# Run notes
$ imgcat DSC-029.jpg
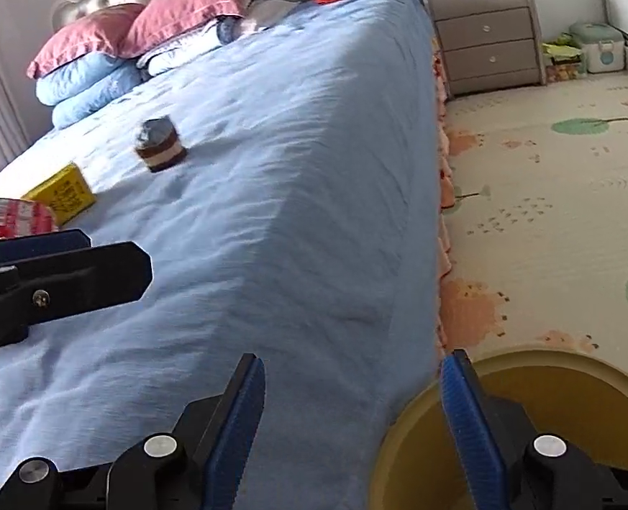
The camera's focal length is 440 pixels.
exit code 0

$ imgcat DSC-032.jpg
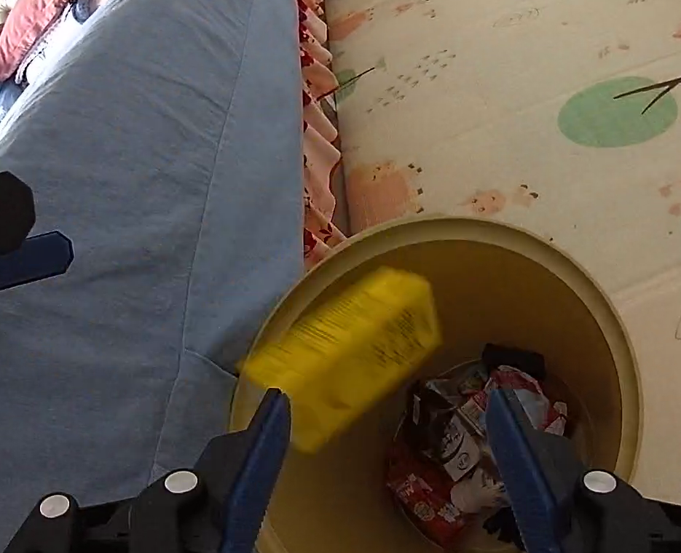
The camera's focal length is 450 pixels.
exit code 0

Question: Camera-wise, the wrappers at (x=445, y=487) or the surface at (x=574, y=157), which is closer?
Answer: wrappers at (x=445, y=487)

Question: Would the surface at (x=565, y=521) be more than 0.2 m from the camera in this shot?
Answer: No.

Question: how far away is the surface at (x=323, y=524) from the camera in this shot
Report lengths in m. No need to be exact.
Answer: 0.32

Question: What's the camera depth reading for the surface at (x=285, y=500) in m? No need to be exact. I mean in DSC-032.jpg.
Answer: 0.31

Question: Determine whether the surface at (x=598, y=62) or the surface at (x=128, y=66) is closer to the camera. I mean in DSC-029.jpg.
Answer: surface at (x=598, y=62)

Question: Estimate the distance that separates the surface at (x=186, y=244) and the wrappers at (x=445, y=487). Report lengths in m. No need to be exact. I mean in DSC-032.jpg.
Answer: 0.37

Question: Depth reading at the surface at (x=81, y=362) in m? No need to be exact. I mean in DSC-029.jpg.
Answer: 0.22

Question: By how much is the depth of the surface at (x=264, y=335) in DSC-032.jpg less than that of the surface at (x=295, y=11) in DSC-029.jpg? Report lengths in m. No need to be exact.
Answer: 1.27

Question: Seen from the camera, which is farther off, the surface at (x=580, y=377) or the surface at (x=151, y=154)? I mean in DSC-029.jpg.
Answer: surface at (x=151, y=154)

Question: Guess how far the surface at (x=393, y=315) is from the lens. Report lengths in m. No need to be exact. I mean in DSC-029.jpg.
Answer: 0.42

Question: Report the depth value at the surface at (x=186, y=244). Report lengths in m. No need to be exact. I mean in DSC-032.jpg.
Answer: 0.33

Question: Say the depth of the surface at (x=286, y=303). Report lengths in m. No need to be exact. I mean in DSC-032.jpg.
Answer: 0.36

